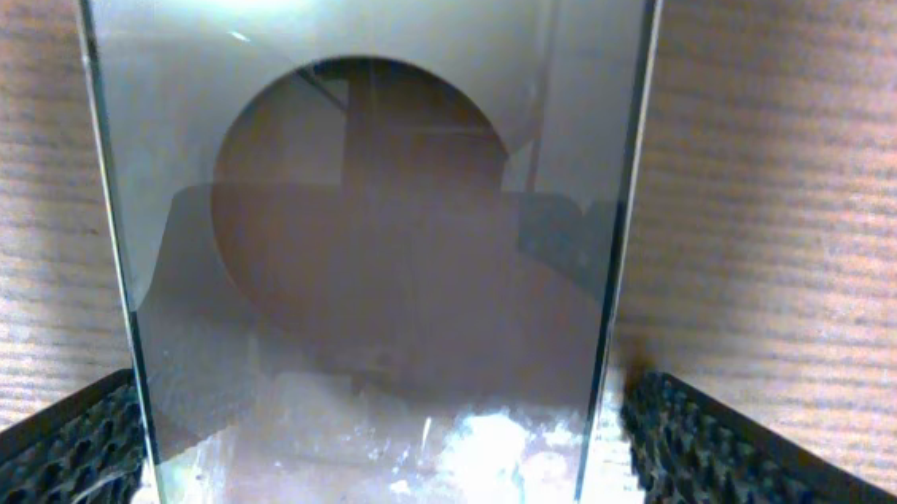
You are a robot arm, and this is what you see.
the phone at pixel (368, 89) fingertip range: 56 mm
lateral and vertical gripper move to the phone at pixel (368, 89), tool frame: left by 3 mm; up by 55 mm
